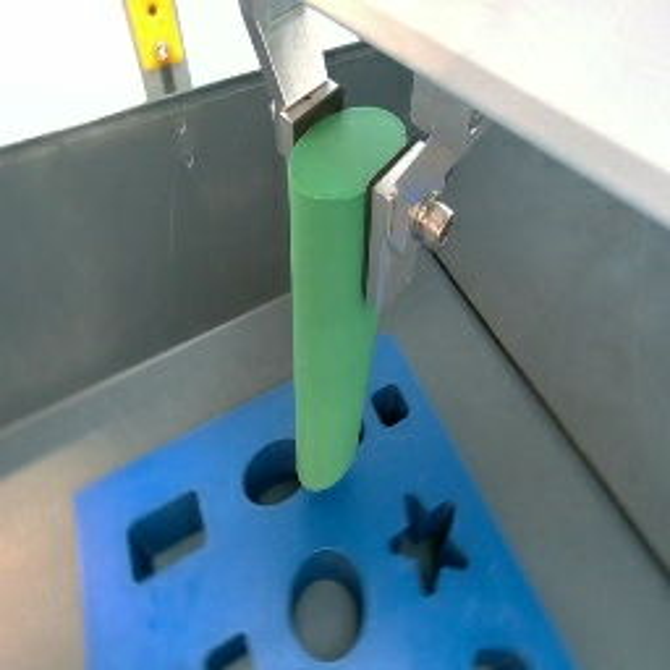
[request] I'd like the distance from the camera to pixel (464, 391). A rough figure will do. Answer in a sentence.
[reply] It's roughly 14 inches from the lens.
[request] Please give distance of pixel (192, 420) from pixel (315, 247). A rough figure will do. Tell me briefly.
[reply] 10 inches
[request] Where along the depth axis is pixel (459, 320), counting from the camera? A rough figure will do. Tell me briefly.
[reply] Close to 15 inches.
